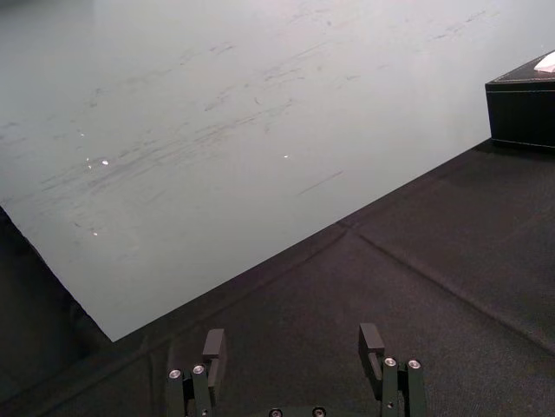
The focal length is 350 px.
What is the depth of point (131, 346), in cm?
52.6
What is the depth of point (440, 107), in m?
0.79
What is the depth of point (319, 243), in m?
0.56
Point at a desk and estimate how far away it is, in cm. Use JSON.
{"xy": [451, 217], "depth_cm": 44.9}
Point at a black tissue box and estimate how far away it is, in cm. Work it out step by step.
Pixel: (524, 113)
Opposite edges: (519, 66), (519, 145)
Span in pixels = 145 - 66 = 79 px
True span: about 11.3 cm
Distance = focal length * true span / span in pixels = 350 * 11.3 / 79 = 50.1 cm
